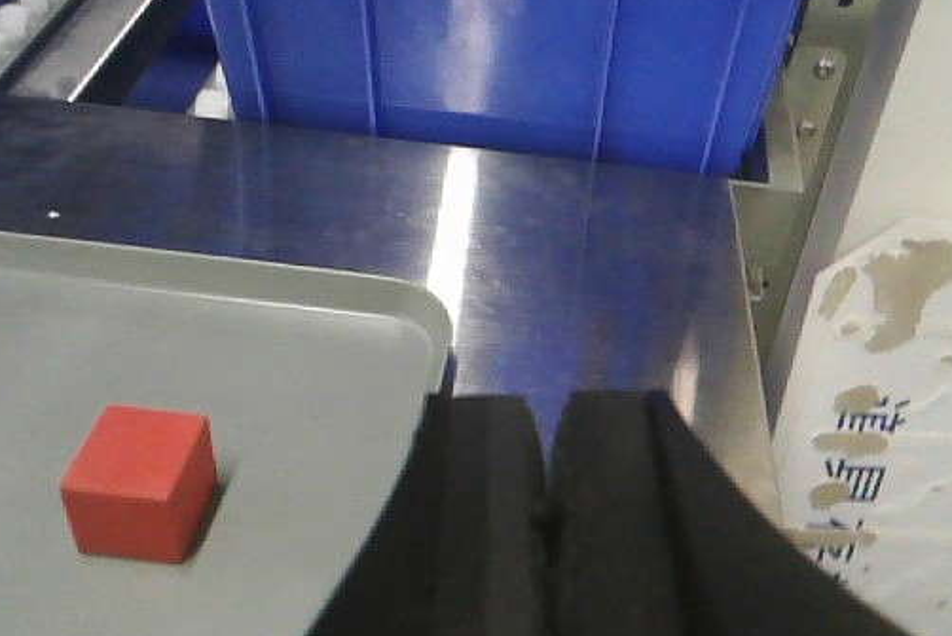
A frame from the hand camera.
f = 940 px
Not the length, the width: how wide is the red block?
50 millimetres

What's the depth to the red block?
299 millimetres

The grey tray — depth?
399 millimetres

